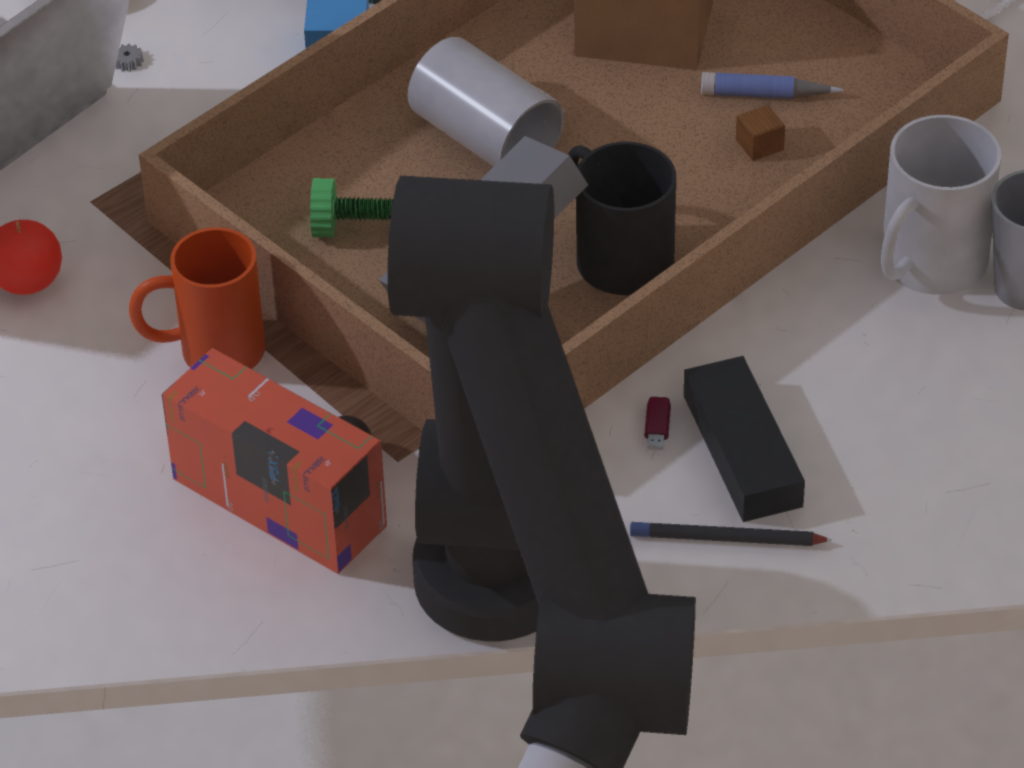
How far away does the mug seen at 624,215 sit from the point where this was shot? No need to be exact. 2.6 metres
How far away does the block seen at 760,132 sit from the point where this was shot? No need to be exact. 2.8 metres
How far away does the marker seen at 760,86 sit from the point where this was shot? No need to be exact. 2.8 metres
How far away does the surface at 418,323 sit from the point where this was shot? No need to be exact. 2.7 metres
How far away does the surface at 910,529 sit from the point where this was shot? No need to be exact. 2.5 metres
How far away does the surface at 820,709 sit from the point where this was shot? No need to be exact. 3.5 metres
